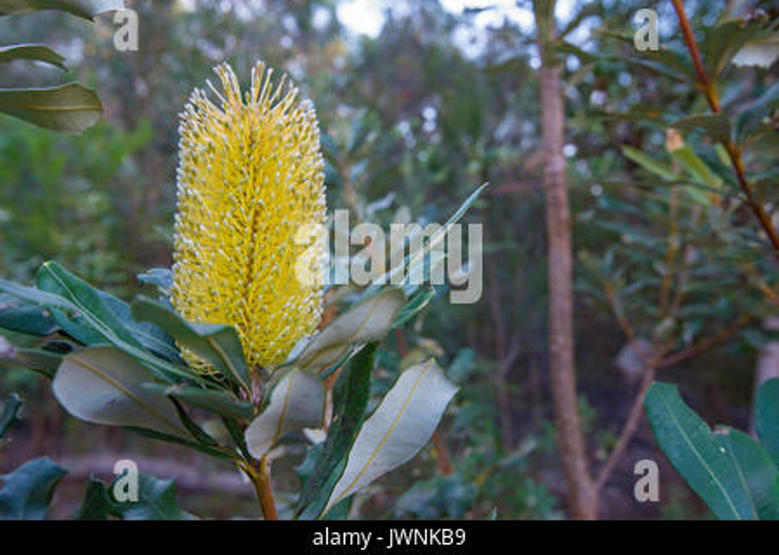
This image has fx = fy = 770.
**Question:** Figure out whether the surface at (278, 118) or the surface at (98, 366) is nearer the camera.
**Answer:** the surface at (98, 366)

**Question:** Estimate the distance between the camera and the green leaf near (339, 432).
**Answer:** 0.348 m

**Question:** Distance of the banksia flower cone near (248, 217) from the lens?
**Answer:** 0.349 m

